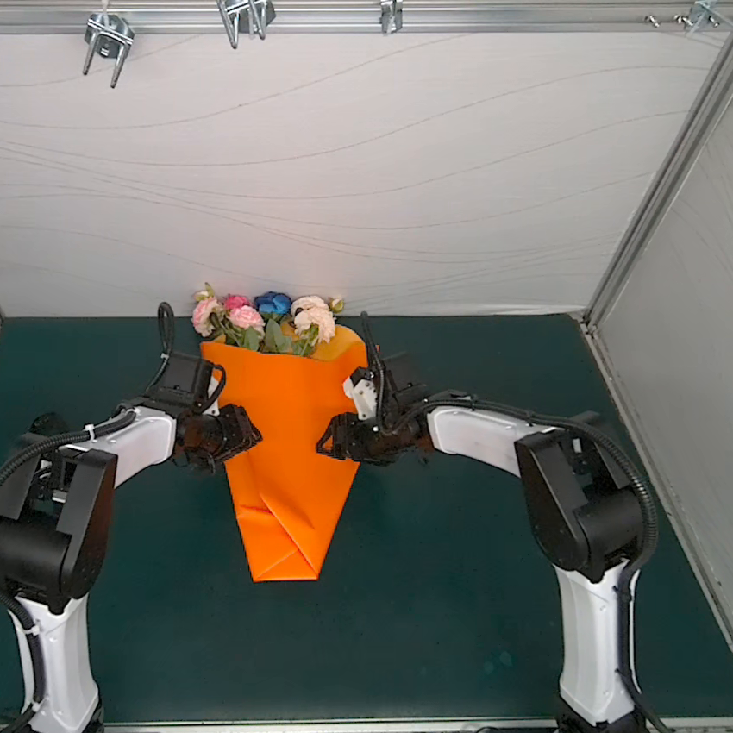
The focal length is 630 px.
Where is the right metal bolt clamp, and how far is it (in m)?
(704, 8), 0.784 m
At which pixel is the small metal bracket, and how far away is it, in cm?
(391, 11), 80.3 cm
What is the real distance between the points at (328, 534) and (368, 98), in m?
0.647
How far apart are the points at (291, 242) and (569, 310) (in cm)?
59.6
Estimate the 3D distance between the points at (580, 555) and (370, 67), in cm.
69.7
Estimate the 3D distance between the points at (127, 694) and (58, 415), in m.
0.464
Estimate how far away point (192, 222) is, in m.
1.093
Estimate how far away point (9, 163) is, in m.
1.011
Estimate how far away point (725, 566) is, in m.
0.944
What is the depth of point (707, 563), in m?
0.976
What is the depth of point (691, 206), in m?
1.016
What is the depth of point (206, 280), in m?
1.212
